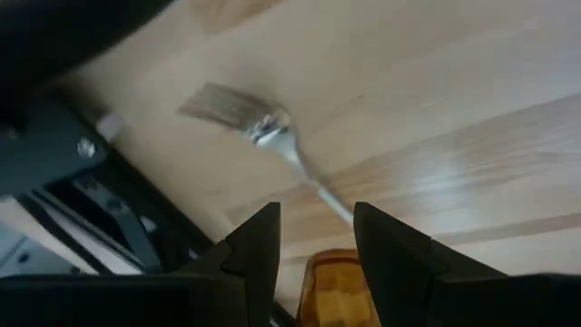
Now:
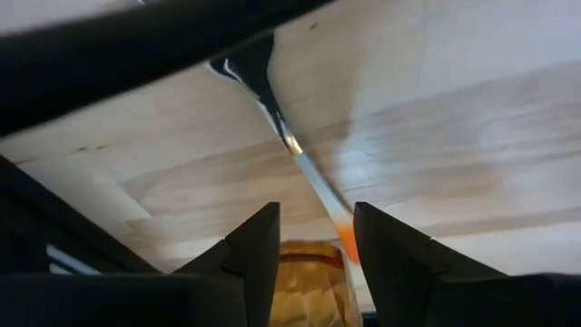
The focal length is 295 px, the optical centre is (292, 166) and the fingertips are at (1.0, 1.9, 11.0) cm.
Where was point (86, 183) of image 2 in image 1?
[209, 215]
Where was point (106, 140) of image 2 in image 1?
[220, 187]
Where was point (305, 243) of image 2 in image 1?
[344, 251]
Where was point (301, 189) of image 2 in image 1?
[330, 211]
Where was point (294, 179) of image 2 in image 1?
[320, 205]
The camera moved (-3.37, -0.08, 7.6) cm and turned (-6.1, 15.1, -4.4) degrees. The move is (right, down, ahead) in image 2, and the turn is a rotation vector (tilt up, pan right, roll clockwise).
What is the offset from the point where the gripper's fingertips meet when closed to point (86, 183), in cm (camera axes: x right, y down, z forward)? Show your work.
Same point in image 1: (209, 215)
Lens distortion: small
Without the rotation = (209, 215) rotated by (6.1, -15.1, 4.4) degrees = (115, 177)
Parallax in x = 115 - 86 = 29 px
Pixels from centre = 115 - 292 = -177 px
Depth = (focal length × move right - pixels from centre × move ahead) / parallax = (295 × (-3.37) - (-177) × 7.6) / 29 = (-994.15 - (-1345.2)) / 29 = 351.05 / 29 = 12.1 cm
Right of the camera = (x - centre x) × depth / focal length = (86 - 292) × 12.1 / 295 = -8.4 cm
Down from the camera = (y - centre y) × depth / focal length = (183 - 166) × 12.1 / 295 = 0.7 cm
Offset = (right, down, depth) - fingertips = (-8.4, 0.7, 12.1) - (1.0, 1.9, 11.0) = (-9.4, -1.2, 1.1) cm
Would closing now pinch that exact spot? no
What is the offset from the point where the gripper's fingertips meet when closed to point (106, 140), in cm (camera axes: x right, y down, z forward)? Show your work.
Same point in image 1: (220, 187)
Lens distortion: small, but the shift is too small to rely on once the turn is undone
Estimated depth ≈ 10.4 cm
Right of the camera = (x - centre x) × depth / focal length = (106 - 292) × 10.4 / 295 = -6.6 cm
Down from the camera = (y - centre y) × depth / focal length = (140 - 166) × 10.4 / 295 = -0.9 cm
Offset = (right, down, depth) - fingertips = (-6.6, -0.9, 10.4) - (1.0, 1.9, 11.0) = (-7.6, -2.8, -0.6) cm
Would closing now pinch that exact spot? no
